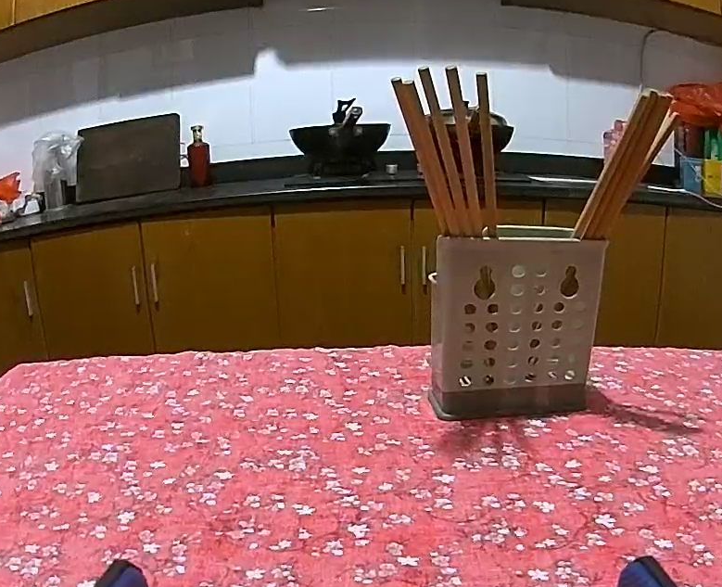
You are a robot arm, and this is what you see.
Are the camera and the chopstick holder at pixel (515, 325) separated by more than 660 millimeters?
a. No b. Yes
a.
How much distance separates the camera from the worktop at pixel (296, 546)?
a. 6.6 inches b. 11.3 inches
b.
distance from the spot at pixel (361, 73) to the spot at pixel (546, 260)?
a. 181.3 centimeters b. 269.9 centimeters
a.
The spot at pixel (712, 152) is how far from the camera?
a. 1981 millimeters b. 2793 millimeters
a.
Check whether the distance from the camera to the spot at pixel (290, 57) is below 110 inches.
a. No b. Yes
b.
